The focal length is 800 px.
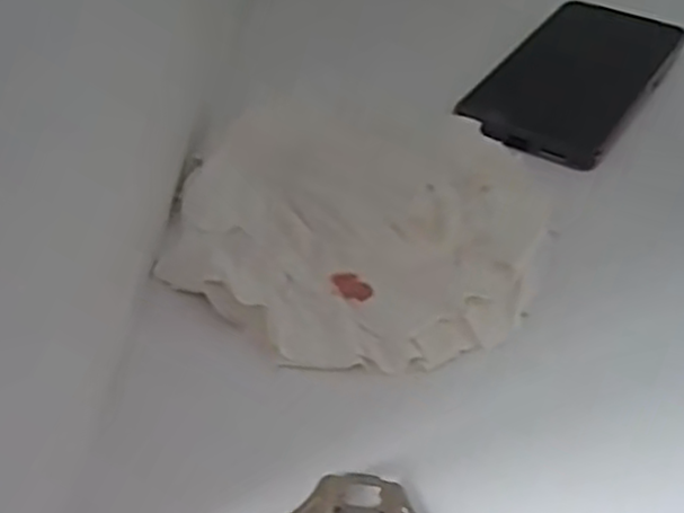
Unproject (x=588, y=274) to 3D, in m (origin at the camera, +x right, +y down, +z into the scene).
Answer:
(0.103, 0.009, 0.350)

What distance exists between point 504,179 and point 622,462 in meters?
0.148

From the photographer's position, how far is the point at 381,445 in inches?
10.84

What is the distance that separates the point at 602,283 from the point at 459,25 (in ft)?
1.524

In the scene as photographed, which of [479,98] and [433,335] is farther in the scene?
[479,98]

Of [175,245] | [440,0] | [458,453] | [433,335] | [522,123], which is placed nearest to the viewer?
[458,453]

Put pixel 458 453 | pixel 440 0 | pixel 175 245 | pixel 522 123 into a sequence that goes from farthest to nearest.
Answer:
pixel 440 0 → pixel 522 123 → pixel 175 245 → pixel 458 453

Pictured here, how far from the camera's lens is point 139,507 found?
247mm

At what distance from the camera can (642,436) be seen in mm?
303

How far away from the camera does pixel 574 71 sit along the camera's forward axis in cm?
47.7

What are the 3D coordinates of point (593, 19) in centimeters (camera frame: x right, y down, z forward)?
(15.1, -14.1, 52.6)

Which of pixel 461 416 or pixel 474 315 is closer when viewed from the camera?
pixel 461 416

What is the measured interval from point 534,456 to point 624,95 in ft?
0.818

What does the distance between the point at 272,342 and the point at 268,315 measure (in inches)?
0.52

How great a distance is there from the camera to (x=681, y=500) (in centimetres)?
28.8

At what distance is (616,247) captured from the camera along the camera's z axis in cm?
36.6

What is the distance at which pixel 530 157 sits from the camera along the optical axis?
0.416 m

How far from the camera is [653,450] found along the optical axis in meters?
0.300

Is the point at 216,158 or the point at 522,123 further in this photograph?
the point at 522,123

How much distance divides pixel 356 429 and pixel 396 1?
524 millimetres

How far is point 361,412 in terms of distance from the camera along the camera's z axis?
28.6cm

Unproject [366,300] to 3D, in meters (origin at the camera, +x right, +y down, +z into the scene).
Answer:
(0.009, 0.018, 0.323)

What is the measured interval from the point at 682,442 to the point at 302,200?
181 millimetres
